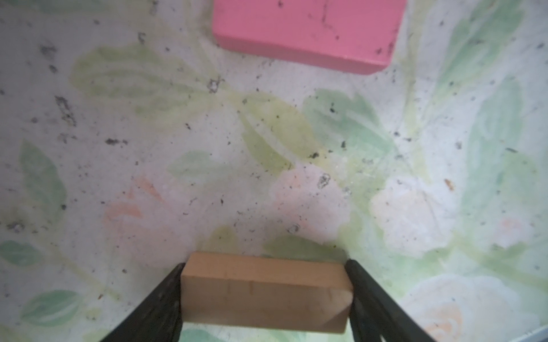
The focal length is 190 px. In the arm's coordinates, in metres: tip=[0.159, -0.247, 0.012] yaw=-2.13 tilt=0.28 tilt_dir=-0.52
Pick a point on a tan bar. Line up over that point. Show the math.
Tan bar: at (238, 290)
Spot straight below the gripper: (265, 275)
Gap right in the image ≈ -0.011 m
Gap up in the image ≈ 0.003 m
Image right, in the arm's axes = (cos(yaw), sin(yaw)) = (cos(-2.13), sin(-2.13)) = (-0.531, -0.848)
Image up, in the arm's axes = (-sin(yaw), cos(yaw)) = (0.848, -0.531)
Move = gap right × image right + gap up × image up = -0.011 × (-0.531, -0.848) + 0.003 × (0.848, -0.531) = (0.008, 0.008) m
New position = tip + move = (0.159, -0.247) + (0.008, 0.008) = (0.167, -0.239) m
Length of the move = √(0.008² + 0.008²) = 0.011 m
Already lined up (within 0.02 m)? 0.011 < 0.02, so yes
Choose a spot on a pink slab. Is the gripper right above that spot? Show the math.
Pink slab: at (341, 34)
Spot straight below the gripper: (265, 275)
Gap right in the image ≈ 0.025 m
Gap up in the image ≈ 0.094 m
Image right, in the arm's axes = (cos(yaw), sin(yaw)) = (cos(-2.13), sin(-2.13)) = (-0.531, -0.848)
Image up, in the arm's axes = (-sin(yaw), cos(yaw)) = (0.848, -0.531)
Move = gap right × image right + gap up × image up = 0.025 × (-0.531, -0.848) + 0.094 × (0.848, -0.531) = (0.066, -0.071) m
New position = tip + move = (0.159, -0.247) + (0.066, -0.071) = (0.225, -0.318) m
Length of the move = √(0.066² + (-0.071)²) = 0.097 m
Lined up (within 0.02 m)? 0.097 ≥ 0.02, so no
